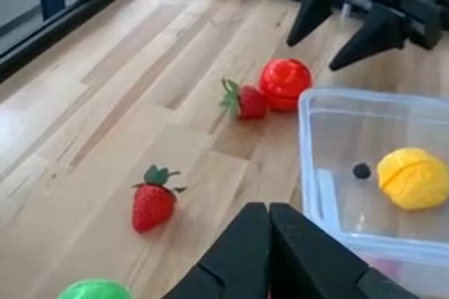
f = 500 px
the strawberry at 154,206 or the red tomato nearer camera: the strawberry
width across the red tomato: 2.0 inches
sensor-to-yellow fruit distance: 15.0 inches
